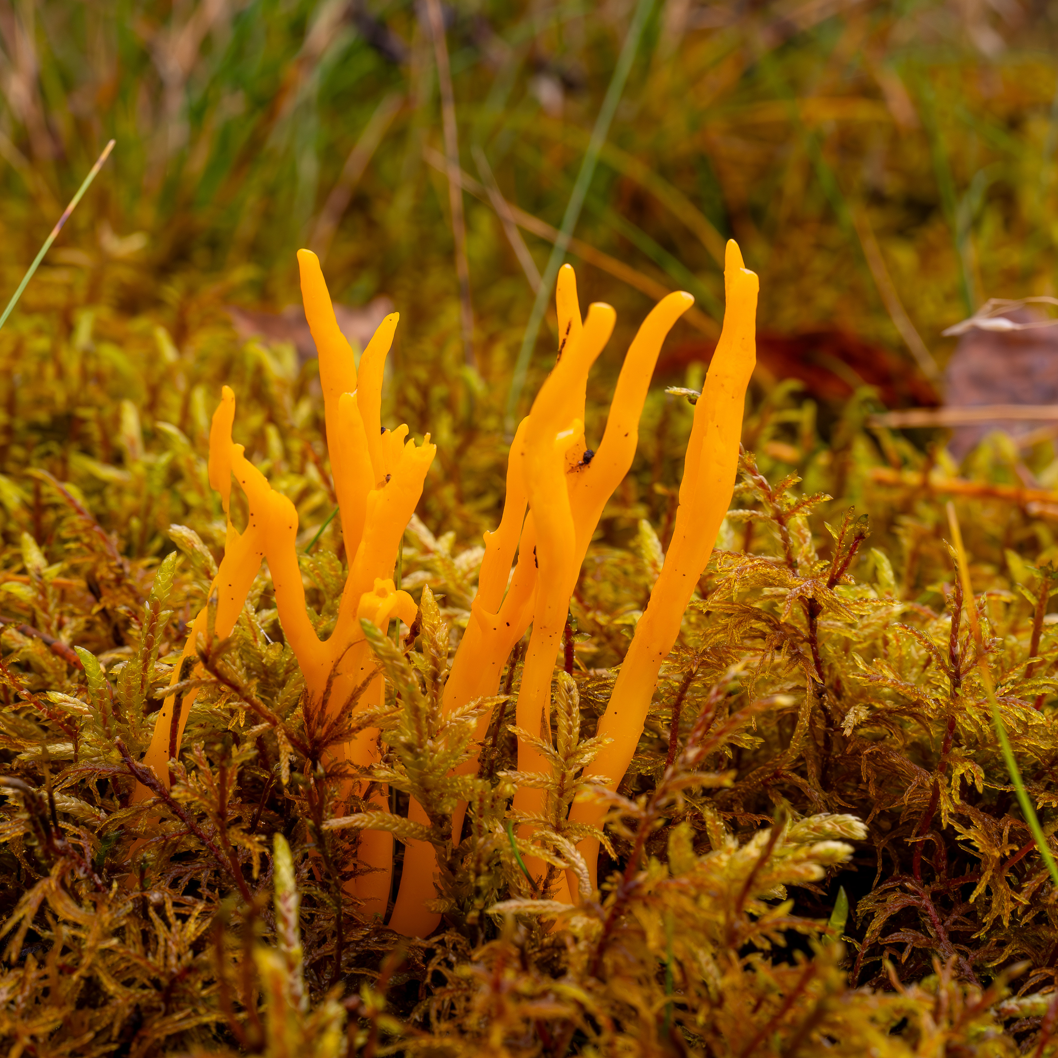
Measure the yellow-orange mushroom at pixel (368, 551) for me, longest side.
Around 1.9 in, longest side.
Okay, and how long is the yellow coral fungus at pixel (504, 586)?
Around 2.3 in, longest side.
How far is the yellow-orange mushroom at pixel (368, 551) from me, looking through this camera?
About 4.2 in from the camera.
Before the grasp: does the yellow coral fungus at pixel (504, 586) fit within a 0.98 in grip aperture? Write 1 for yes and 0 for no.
0
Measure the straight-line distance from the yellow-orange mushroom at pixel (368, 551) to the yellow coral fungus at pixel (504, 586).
They're about 0.4 in apart.
